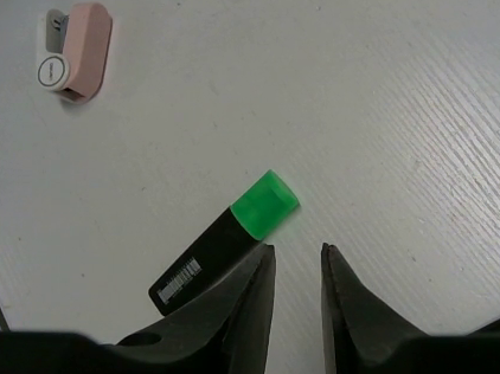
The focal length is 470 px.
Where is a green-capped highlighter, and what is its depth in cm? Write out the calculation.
Location: (262, 208)
Opposite edges: (157, 304), (287, 185)
Size in the image = sqrt((287 - 157)**2 + (304 - 185)**2) = 176 px
True size ~ 10.4 cm
Depth = focal length * true size / size in the image = 470 * 10.4 / 176 = 27.8 cm
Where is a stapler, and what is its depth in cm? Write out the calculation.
Location: (72, 40)
Opposite edges: (71, 102), (76, 5)
Size in the image = sqrt((76 - 71)**2 + (102 - 5)**2) = 97 px
True size ~ 6.4 cm
Depth = focal length * true size / size in the image = 470 * 6.4 / 97 = 31.0 cm
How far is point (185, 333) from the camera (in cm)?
7.9
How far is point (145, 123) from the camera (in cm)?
30.5
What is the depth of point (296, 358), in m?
0.256
